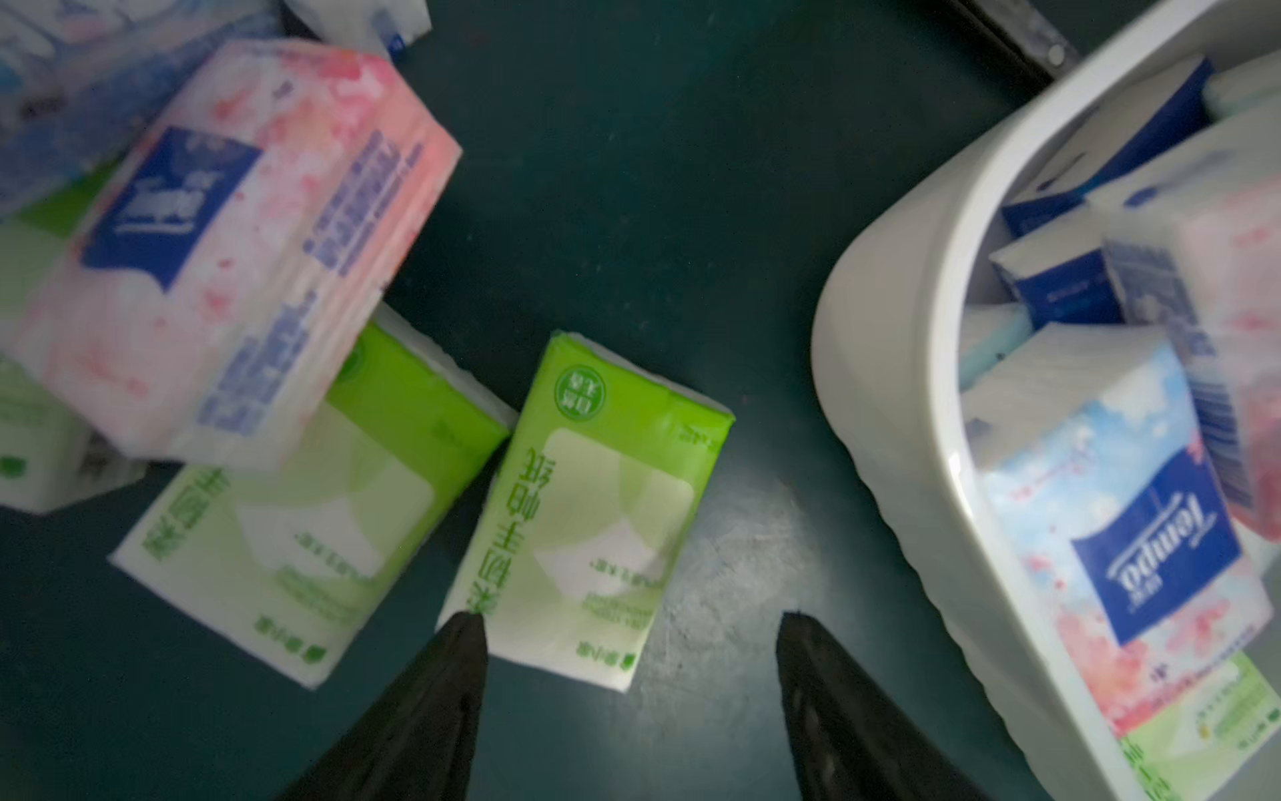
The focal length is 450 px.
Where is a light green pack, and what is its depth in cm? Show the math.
Location: (595, 512)
Opposite edges: (528, 665), (646, 370)
Apparent size = √((646 - 528)² + (665 - 370)²) = 318 px
Actual size ≈ 7.4 cm
Depth = focal length × actual size / apparent size = 450 × 7.4 / 318 = 10.5 cm
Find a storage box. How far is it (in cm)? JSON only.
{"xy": [895, 428], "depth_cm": 8.8}
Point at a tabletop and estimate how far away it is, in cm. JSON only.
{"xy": [625, 175], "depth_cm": 12.9}
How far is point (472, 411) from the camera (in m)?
0.108
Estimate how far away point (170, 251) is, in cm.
7.6
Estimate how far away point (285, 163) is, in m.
0.078
